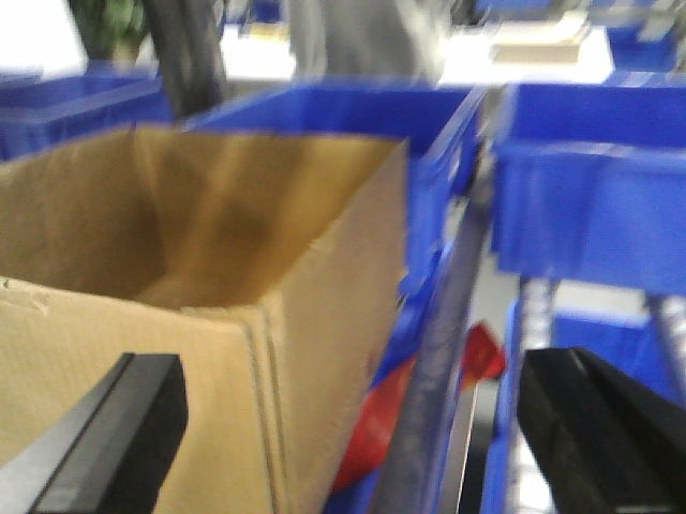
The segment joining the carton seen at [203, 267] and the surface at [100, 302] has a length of 405 mm.
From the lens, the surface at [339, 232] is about 343 mm away.
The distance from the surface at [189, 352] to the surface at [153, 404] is 153 mm.
